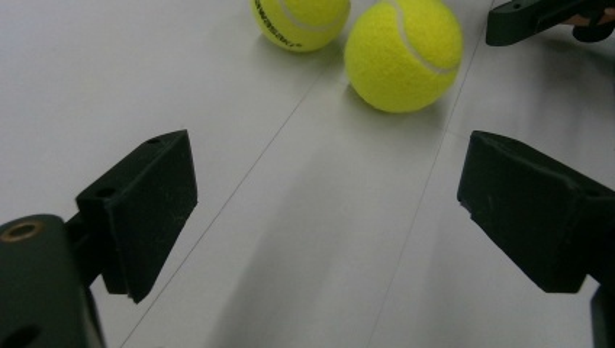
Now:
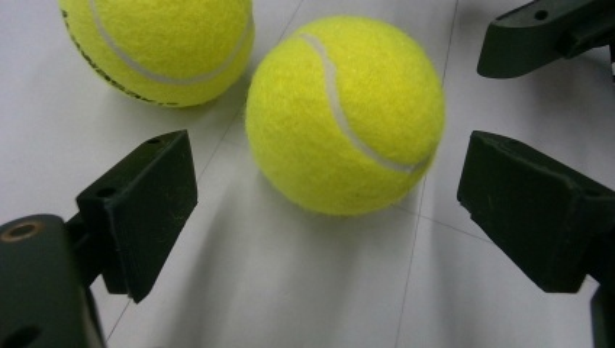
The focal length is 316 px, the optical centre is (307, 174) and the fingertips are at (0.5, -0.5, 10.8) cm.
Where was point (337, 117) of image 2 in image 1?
[402, 35]
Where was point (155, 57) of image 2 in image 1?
[302, 11]
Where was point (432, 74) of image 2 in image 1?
[455, 23]
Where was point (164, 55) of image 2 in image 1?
[307, 10]
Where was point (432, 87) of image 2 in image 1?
[455, 27]
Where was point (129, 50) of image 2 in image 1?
[290, 6]
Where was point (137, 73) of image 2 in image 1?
[288, 20]
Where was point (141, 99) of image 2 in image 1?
[282, 41]
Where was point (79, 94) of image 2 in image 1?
[237, 41]
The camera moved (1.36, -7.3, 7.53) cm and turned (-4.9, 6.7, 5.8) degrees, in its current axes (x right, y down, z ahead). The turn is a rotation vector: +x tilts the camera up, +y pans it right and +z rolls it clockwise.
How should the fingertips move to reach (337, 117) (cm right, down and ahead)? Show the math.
Same point in image 1: (402, 35)
Lens distortion: small
With the camera's turn undone = (402, 35) rotated by (4.9, -6.7, -5.8) degrees = (350, -2)
Parallax in y = -2 - 117 = -119 px
Pixels from centre = -2 - 174 = -176 px
Depth = (focal length * move down - pixels from centre * move ahead) / parallax = (316 * (-7.3) - (-176) * 7.53) / (-119) = (-2306.8 - (-1325.28)) / (-119) = -981.52 / (-119) = 8.2 cm
Right of the camera = (x - centre x) * depth / focal length = (337 - 307) * 8.2 / 316 = 0.8 cm
Down from the camera = (y - centre y) * depth / focal length = (117 - 174) * 8.2 / 316 = -1.5 cm
From the fingertips = (right, down, depth) - fingertips = (0.8, -1.5, 8.2) - (0.5, -0.5, 10.8) = (0.3, -1.0, -2.6) cm
Between the fingers? maybe
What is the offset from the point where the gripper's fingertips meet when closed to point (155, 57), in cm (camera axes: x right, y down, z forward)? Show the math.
Same point in image 1: (302, 11)
Lens distortion: small
With the camera's turn undone = (302, 11) rotated by (4.9, -6.7, -5.8) degrees = (245, -24)
Parallax in x = 245 - 155 = 90 px
Pixels from centre = 245 - 307 = -62 px
Depth = (focal length * move right - pixels from centre * move ahead) / parallax = (316 * 1.36 - (-62) * 7.53) / 90 = (429.76 - (-466.86)) / 90 = 896.62 / 90 = 10.0 cm
Right of the camera = (x - centre x) * depth / focal length = (155 - 307) * 10.0 / 316 = -4.8 cm
Down from the camera = (y - centre y) * depth / focal length = (57 - 174) * 10.0 / 316 = -3.7 cm
From the fingertips = (right, down, depth) - fingertips = (-4.8, -3.7, 10.0) - (0.5, -0.5, 10.8) = (-5.3, -3.2, -0.8) cm
Between the fingers? no
